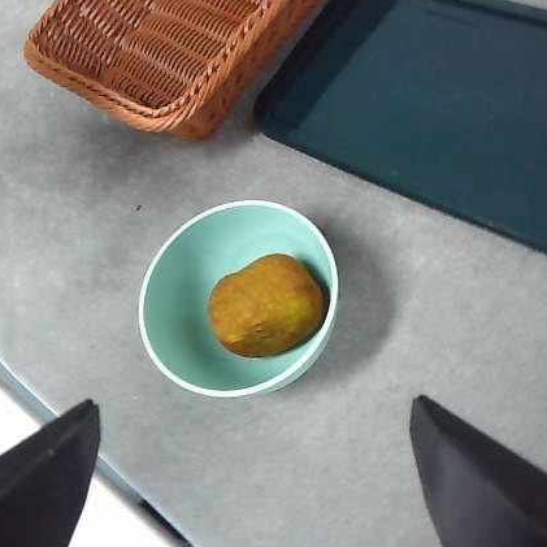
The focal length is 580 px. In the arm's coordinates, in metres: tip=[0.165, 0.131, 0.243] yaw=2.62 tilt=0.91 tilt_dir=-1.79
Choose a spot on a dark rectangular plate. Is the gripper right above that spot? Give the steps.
Dark rectangular plate: pixel (478, 109)
Where the gripper would land: (402, 522)
Error right in the image ≈ 0.077 m
Error up in the image ≈ 0.249 m
Image right, in the arm's axes = (cos(yaw), sin(yaw)) = (cos(2.62), sin(2.62)) = (-0.867, 0.498)
Image up, in the arm's axes = (-sin(yaw), cos(yaw)) = (-0.498, -0.867)
Move = error right × image right + error up × image up = 0.077 × (-0.867, 0.498) + 0.249 × (-0.498, -0.867) = (-0.191, -0.178) m
New position = tip + move = (0.165, 0.131) + (-0.191, -0.178) = (-0.026, -0.047) m
Distance to move = √((-0.191)² + (-0.178)²) = 0.261 m
Lined up (within 0.02 m)? 0.261 ≥ 0.02, so no
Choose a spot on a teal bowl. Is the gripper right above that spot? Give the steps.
Teal bowl: pixel (177, 298)
Where the gripper would land: (402, 522)
Error right in the image ≈ -0.120 m
Error up in the image ≈ 0.129 m
Image right, in the arm's axes = (cos(yaw), sin(yaw)) = (cos(2.62), sin(2.62)) = (-0.867, 0.498)
Image up, in the arm's axes = (-sin(yaw), cos(yaw)) = (-0.498, -0.867)
Move = error right × image right + error up × image up = -0.120 × (-0.867, 0.498) + 0.129 × (-0.498, -0.867) = (0.040, -0.172) m
New position = tip + move = (0.165, 0.131) + (0.040, -0.172) = (0.205, -0.041) m
Distance to move = √(0.040² + (-0.172)²) = 0.177 m
Lined up (within 0.02 m)? 0.177 ≥ 0.02, so no
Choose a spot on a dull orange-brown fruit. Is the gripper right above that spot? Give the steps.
Dull orange-brown fruit: pixel (267, 305)
Where the gripper would land: (402, 522)
Error right in the image ≈ -0.057 m
Error up in the image ≈ 0.110 m
Image right, in the arm's axes = (cos(yaw), sin(yaw)) = (cos(2.62), sin(2.62)) = (-0.867, 0.498)
Image up, in the arm's axes = (-sin(yaw), cos(yaw)) = (-0.498, -0.867)
Move = error right × image right + error up × image up = -0.057 × (-0.867, 0.498) + 0.110 × (-0.498, -0.867) = (-0.005, -0.124) m
New position = tip + move = (0.165, 0.131) + (-0.005, -0.124) = (0.160, 0.007) m
Distance to move = √((-0.005)² + (-0.124)²) = 0.124 m
Lined up (within 0.02 m)? 0.124 ≥ 0.02, so no
